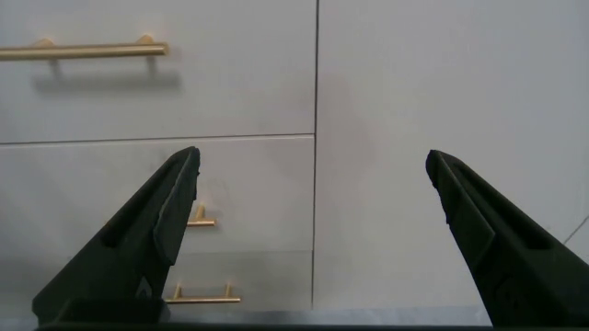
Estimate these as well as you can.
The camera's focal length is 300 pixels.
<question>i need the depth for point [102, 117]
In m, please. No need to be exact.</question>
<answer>about 0.31 m</answer>
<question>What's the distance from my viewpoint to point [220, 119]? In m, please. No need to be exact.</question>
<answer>about 0.32 m</answer>
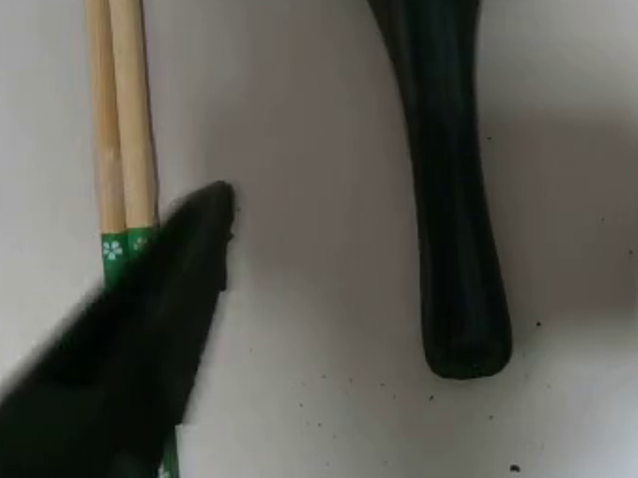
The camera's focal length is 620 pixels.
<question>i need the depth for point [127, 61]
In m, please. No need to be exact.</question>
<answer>about 0.17 m</answer>
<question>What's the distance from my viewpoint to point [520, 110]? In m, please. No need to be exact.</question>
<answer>about 0.15 m</answer>
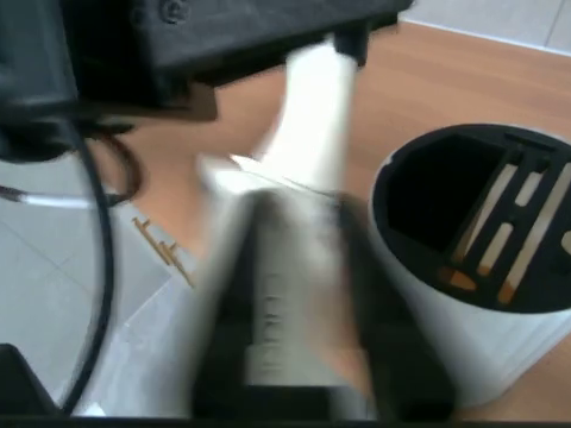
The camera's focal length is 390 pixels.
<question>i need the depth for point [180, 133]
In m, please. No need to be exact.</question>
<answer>about 0.71 m</answer>
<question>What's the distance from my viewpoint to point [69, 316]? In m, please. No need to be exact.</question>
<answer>about 1.17 m</answer>
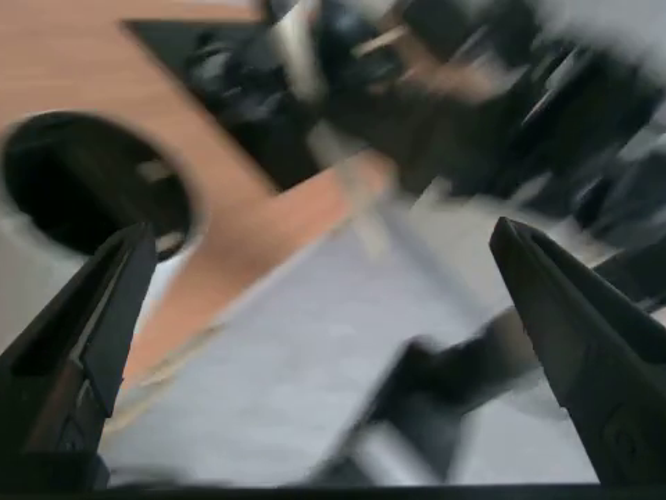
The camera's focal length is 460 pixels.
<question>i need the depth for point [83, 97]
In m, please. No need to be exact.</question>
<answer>about 0.62 m</answer>
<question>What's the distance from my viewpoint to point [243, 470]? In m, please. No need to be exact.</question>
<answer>about 1.33 m</answer>
